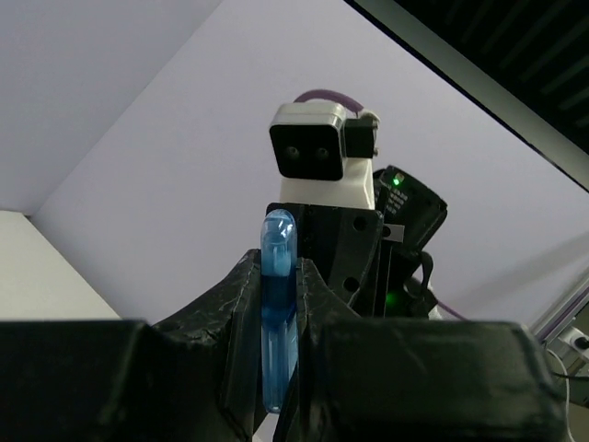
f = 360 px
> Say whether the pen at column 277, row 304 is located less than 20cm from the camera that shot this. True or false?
true
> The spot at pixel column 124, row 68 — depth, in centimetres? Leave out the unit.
76.8
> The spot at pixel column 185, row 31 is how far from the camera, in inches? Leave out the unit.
32.5
